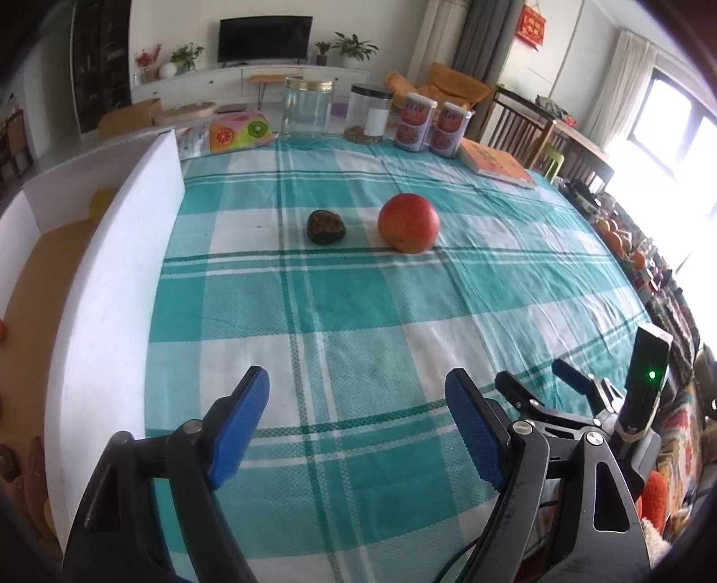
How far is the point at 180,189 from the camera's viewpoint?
11.35 inches

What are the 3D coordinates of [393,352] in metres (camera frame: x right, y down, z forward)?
(0.033, 0.047, 0.230)

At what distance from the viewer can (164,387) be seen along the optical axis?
17.1cm

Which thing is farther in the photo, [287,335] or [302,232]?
[302,232]

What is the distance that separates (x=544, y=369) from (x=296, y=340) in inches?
10.25

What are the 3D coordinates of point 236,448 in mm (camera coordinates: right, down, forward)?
(-38, 49, 74)

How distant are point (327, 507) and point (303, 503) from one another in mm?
16

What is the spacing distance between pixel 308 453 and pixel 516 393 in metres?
0.160

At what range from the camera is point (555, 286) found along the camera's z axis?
337 mm

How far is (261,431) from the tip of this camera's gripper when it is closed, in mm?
98

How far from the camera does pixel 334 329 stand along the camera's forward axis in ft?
0.765

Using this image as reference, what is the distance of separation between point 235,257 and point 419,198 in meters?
0.197

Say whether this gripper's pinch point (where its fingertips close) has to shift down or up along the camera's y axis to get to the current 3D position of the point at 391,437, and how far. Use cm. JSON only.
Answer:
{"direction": "down", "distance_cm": 7.0}

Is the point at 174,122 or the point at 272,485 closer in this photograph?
the point at 272,485

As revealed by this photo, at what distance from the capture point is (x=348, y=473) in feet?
0.544

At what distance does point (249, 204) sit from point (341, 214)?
116 mm

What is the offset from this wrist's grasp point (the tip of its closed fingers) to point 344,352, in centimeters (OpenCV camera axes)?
(-0.8, 1.0, 9.2)

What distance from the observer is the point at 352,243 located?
0.300 meters

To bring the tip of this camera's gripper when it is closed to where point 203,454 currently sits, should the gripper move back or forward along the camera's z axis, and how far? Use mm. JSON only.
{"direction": "back", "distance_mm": 70}

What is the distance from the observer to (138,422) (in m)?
0.142

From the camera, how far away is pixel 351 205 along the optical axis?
344mm

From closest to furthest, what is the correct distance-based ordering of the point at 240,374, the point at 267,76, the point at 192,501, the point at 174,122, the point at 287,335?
the point at 192,501 → the point at 240,374 → the point at 287,335 → the point at 174,122 → the point at 267,76

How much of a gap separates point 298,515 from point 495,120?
2652mm

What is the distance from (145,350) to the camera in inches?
7.11

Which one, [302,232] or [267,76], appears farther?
[267,76]

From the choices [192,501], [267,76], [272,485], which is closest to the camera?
[192,501]

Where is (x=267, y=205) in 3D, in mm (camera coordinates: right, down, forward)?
(-108, -113, 317)
